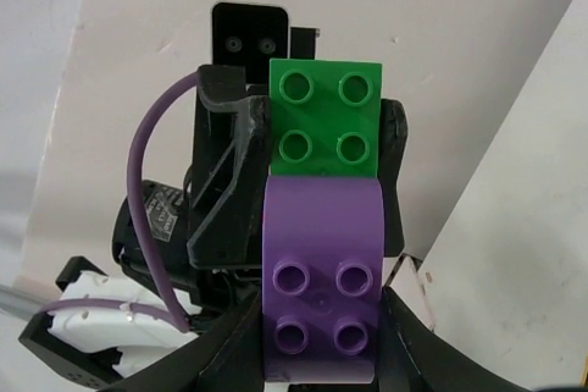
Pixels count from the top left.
In the real world, how wide is the green brick at pixel (326, 103)?
About 0.030m.
gripper aperture needed for the purple brick at pixel (322, 222)?
About 0.031m.
What is the maximum extent of the purple brick at pixel (322, 222)?
About 0.057m.
Checking: how far is the purple brick at pixel (322, 222) from my camera right now?
About 0.127m.
